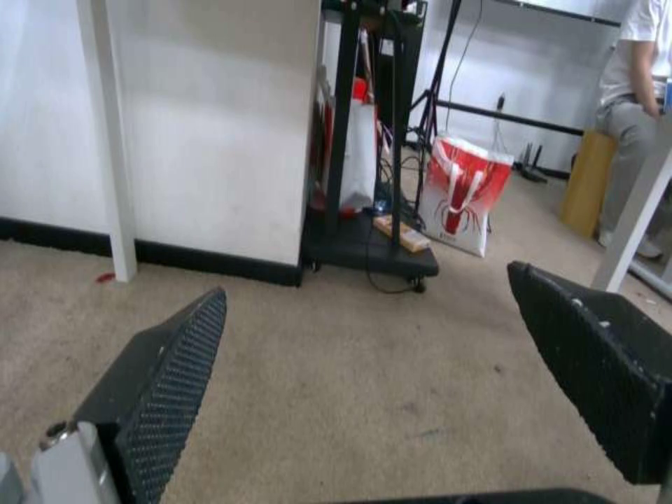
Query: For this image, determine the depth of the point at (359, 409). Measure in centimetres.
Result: 65 cm
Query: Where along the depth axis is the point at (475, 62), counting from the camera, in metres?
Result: 2.67 m
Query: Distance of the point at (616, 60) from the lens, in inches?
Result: 66 in
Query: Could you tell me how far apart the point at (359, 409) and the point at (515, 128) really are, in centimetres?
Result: 276 cm
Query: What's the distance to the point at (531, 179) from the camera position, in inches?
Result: 106 in
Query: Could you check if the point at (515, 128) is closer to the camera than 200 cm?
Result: nope
